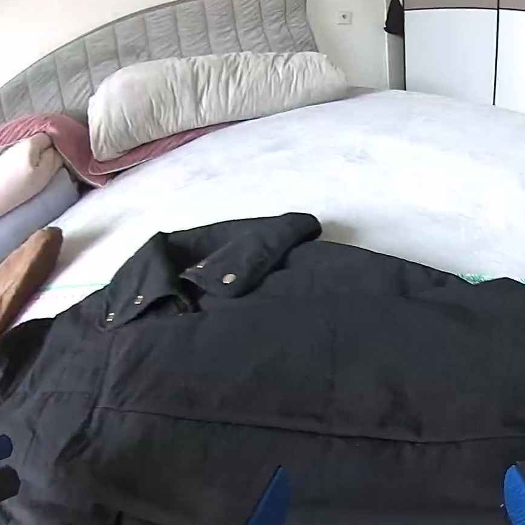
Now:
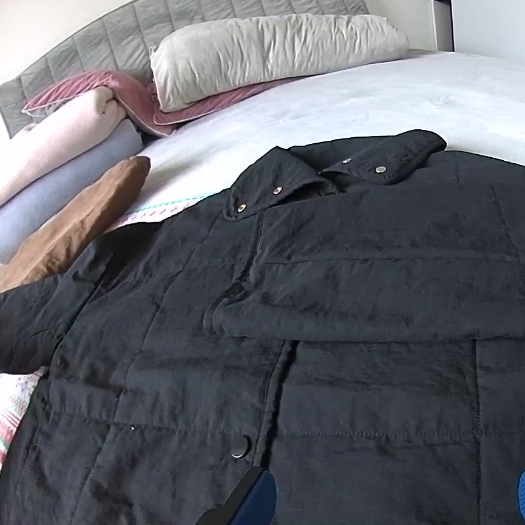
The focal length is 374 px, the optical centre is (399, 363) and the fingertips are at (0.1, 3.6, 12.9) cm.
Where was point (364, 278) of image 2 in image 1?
[170, 449]
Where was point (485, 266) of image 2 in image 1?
[286, 443]
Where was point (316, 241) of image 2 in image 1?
[147, 384]
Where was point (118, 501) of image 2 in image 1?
out of view
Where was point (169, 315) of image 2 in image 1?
[41, 446]
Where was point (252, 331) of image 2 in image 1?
[88, 491]
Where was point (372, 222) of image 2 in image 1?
[199, 361]
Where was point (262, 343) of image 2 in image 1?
[97, 505]
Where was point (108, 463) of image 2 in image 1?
out of view
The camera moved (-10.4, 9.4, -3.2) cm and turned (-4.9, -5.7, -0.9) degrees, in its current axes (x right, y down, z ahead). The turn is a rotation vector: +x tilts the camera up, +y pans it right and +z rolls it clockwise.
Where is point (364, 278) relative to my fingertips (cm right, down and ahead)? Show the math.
Same point in image 1: (170, 449)
Lens distortion: too large to triangulate
Estimated depth ≈ 25.3 cm
Right of the camera = (x - centre x) · depth / focal length = (364 - 399) · 25.3 / 374 = -2.4 cm
Down from the camera = (y - centre y) · depth / focal length = (278 - 363) · 25.3 / 374 = -5.8 cm
Offset = (right, down, depth) - fingertips = (-2.4, -5.8, 25.3) - (0.1, 3.6, 12.9) = (-2.5, -9.4, 12.4) cm
Between the fingers? no
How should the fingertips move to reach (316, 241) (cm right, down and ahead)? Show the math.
Same point in image 1: (147, 384)
Lens distortion: too large to triangulate
Estimated depth ≈ 29.8 cm
Right of the camera ≈ -7.0 cm
Down from the camera ≈ -10.3 cm
Offset = (right, down, depth) - fingertips = (-7.0, -10.3, 29.8) - (0.1, 3.6, 12.9) = (-7.1, -13.9, 16.9) cm
Between the fingers? no
